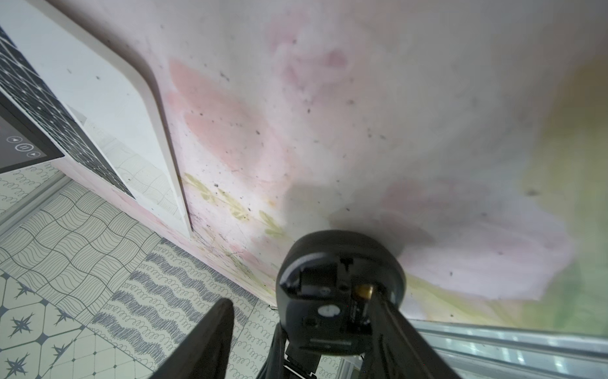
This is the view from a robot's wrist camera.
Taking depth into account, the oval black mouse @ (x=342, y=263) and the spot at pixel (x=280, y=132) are 2.2 inches apart.
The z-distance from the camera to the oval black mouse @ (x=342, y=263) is 3.7 inches.
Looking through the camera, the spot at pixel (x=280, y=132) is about 3.4 inches away.
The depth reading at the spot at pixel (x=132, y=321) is 23.2 inches.
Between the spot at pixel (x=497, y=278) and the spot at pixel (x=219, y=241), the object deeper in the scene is the spot at pixel (x=219, y=241).
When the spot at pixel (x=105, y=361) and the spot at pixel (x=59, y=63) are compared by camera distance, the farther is the spot at pixel (x=105, y=361).
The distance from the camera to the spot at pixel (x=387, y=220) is 3.8 inches.
